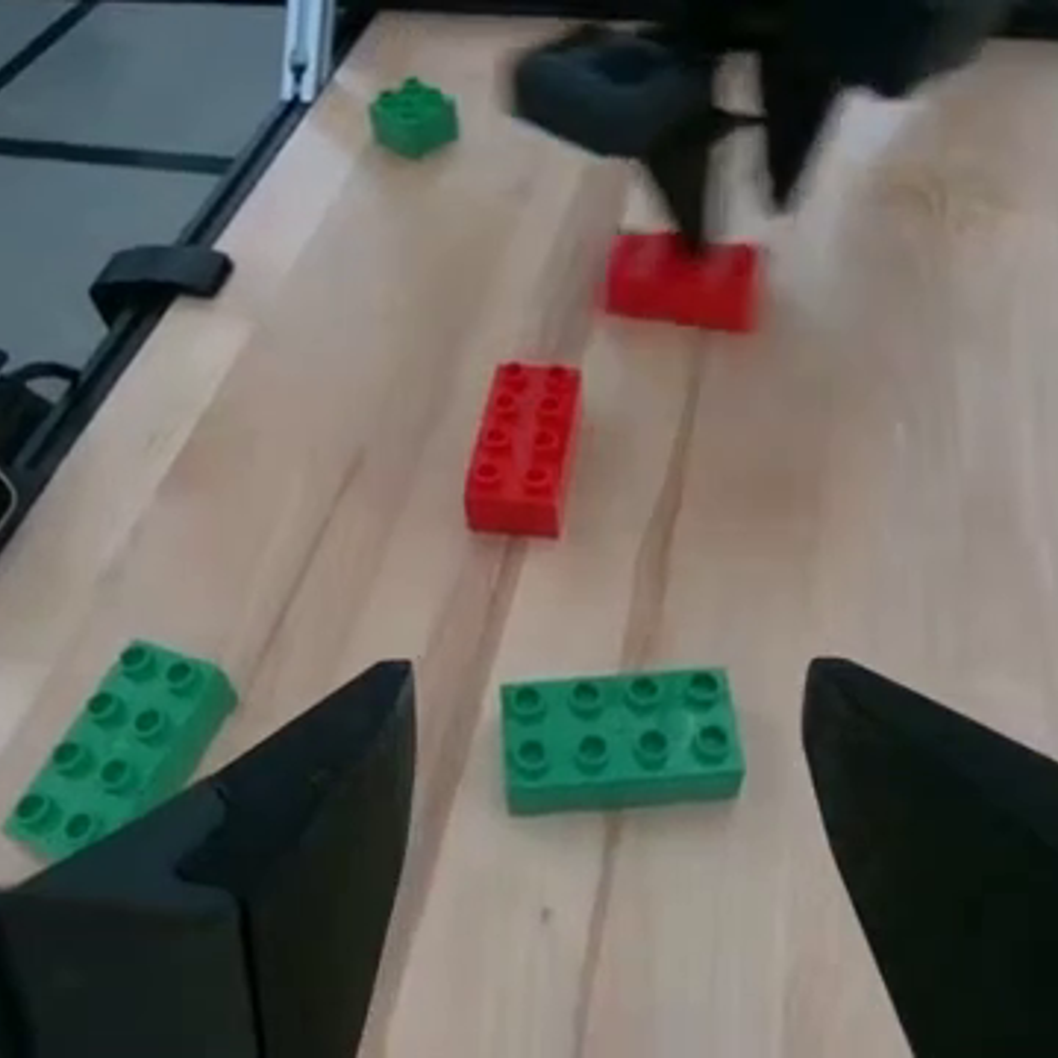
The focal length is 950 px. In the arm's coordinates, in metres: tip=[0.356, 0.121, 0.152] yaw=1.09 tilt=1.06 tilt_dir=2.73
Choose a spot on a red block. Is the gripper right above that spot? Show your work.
Red block: at (521, 451)
Where the gripper would land: (628, 1027)
Gap right in the image ≈ -0.023 m
Gap up in the image ≈ 0.172 m
Image right, in the arm's axes = (cos(yaw), sin(yaw)) = (cos(1.09), sin(1.09)) = (0.462, 0.887)
Image up, in the arm's axes = (-sin(yaw), cos(yaw)) = (-0.887, 0.462)
Move = gap right * image right + gap up * image up = -0.023 * (0.462, 0.887) + 0.172 * (-0.887, 0.462) = (-0.163, 0.059) m
New position = tip + move = (0.356, 0.121) + (-0.163, 0.059) = (0.193, 0.180) m
Length of the move = sqrt((-0.163)^2 + 0.059^2) = 0.173 m
Lined up (within 0.02 m)? 0.173 >= 0.02, so no
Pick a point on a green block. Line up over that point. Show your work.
Green block: at (618, 739)
Where the gripper would land: (628, 1027)
Gap right in the image ≈ 0.003 m
Gap up in the image ≈ 0.066 m
Image right, in the arm's axes = (cos(yaw), sin(yaw)) = (cos(1.09), sin(1.09)) = (0.462, 0.887)
Image up, in the arm's axes = (-sin(yaw), cos(yaw)) = (-0.887, 0.462)
Move = gap right * image right + gap up * image up = 0.003 * (0.462, 0.887) + 0.066 * (-0.887, 0.462) = (-0.057, 0.033) m
New position = tip + move = (0.356, 0.121) + (-0.057, 0.033) = (0.299, 0.154) m
Length of the move = sqrt((-0.057)^2 + 0.033^2) = 0.066 m
Lined up before the move (within 0.02 m)? 0.066 >= 0.02, so no
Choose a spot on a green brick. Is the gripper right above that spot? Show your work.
Green brick: at (409, 113)
Where the gripper would land: (628, 1027)
Gap right in the image ≈ -0.076 m
Gap up in the image ≈ 0.396 m
Image right, in the arm's axes = (cos(yaw), sin(yaw)) = (cos(1.09), sin(1.09)) = (0.462, 0.887)
Image up, in the arm's axes = (-sin(yaw), cos(yaw)) = (-0.887, 0.462)
Move = gap right * image right + gap up * image up = -0.076 * (0.462, 0.887) + 0.396 * (-0.887, 0.462) = (-0.386, 0.116) m
New position = tip + move = (0.356, 0.121) + (-0.386, 0.116) = (-0.030, 0.237) m
Length of the move = sqrt((-0.386)^2 + 0.116^2) = 0.403 m
Lined up (within 0.02 m)? 0.403 >= 0.02, so no
